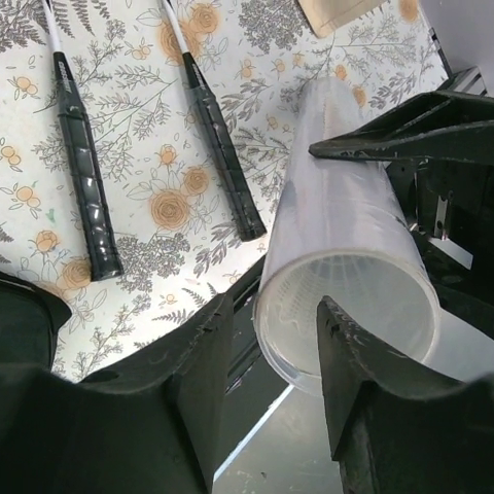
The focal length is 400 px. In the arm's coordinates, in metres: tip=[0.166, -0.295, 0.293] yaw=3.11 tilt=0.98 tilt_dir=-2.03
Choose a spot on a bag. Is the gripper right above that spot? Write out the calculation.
Bag: pixel (3, 319)
Spot straight below the gripper: (273, 302)
Error right in the image ≈ -0.096 m
Error up in the image ≈ -0.042 m
Image right, in the arm's axes = (cos(yaw), sin(yaw)) = (cos(3.11), sin(3.11)) = (-1.000, 0.032)
Image up, in the arm's axes = (-sin(yaw), cos(yaw)) = (-0.032, -1.000)
Move = error right × image right + error up × image up = -0.096 × (-1.000, 0.032) + (-0.042) × (-0.032, -1.000) = (0.097, 0.039) m
New position = tip + move = (0.166, -0.295) + (0.097, 0.039) = (0.263, -0.256) m
Distance to move = √(0.097² + 0.039²) = 0.105 m
Lined up (within 0.02 m)? 0.105 ≥ 0.02, so no
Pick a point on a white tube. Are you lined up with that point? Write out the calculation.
White tube: pixel (342, 242)
Spot straight below the gripper: (273, 302)
Error right in the image ≈ 0.017 m
Error up in the image ≈ 0.023 m
Image right, in the arm's axes = (cos(yaw), sin(yaw)) = (cos(3.11), sin(3.11)) = (-1.000, 0.032)
Image up, in the arm's axes = (-sin(yaw), cos(yaw)) = (-0.032, -1.000)
Move = error right × image right + error up × image up = 0.017 × (-1.000, 0.032) + 0.023 × (-0.032, -1.000) = (-0.018, -0.022) m
New position = tip + move = (0.166, -0.295) + (-0.018, -0.022) = (0.148, -0.317) m
Distance to move = √((-0.018)² + (-0.022)²) = 0.028 m
Lined up (within 0.02 m)? 0.028 ≥ 0.02, so no
